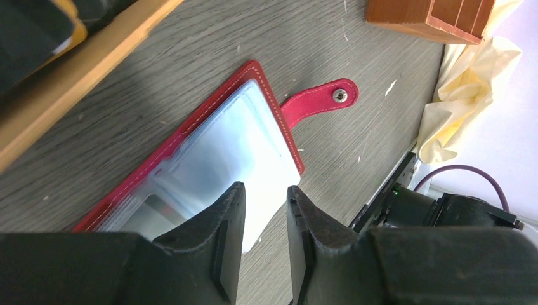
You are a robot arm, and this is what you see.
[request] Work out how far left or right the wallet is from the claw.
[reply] Left 0.7 inches
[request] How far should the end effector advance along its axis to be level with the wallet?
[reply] Roughly 0.6 inches
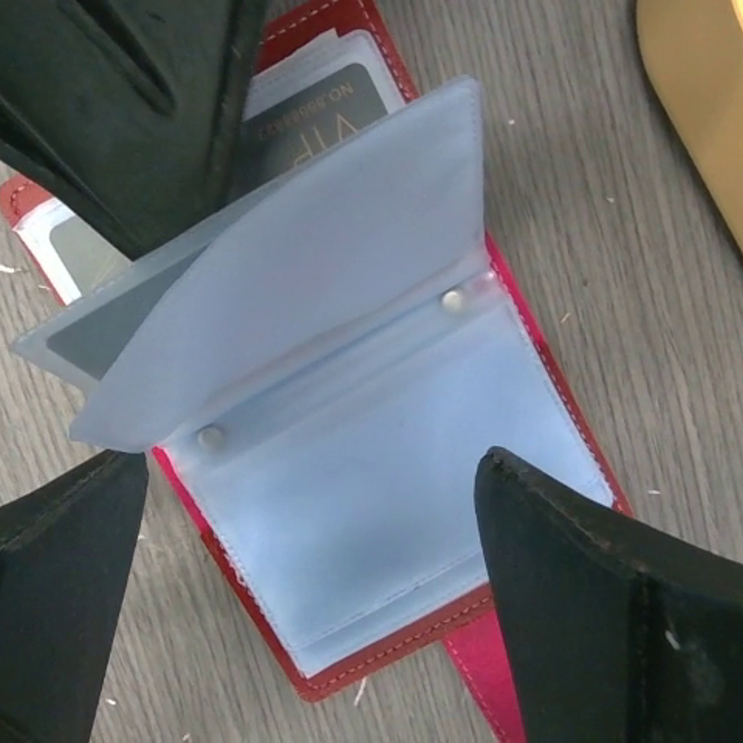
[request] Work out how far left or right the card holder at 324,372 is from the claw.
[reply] Right 0.2 inches
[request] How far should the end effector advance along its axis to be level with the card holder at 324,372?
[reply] Roughly 1.0 inches
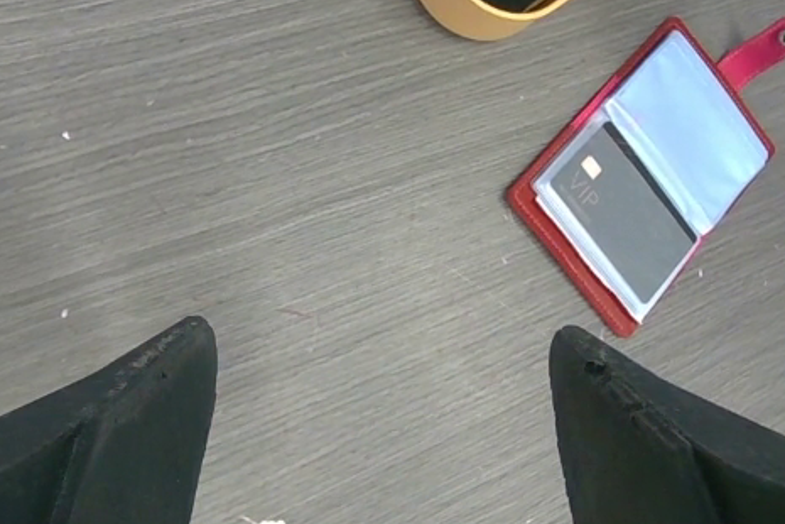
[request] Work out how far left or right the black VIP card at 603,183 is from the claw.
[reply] Right 4.5 inches
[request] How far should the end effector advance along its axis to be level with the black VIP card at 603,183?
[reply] Roughly 7.3 inches
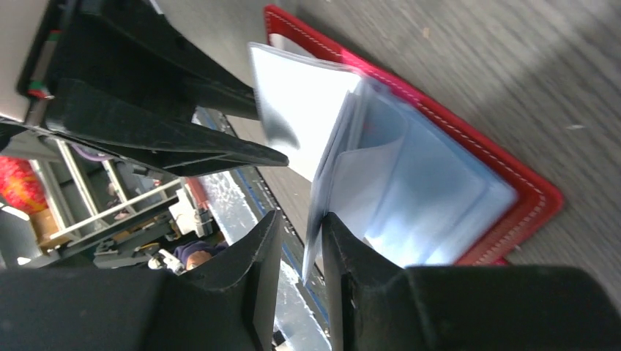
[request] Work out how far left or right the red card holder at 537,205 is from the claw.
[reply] Right 3.0 inches
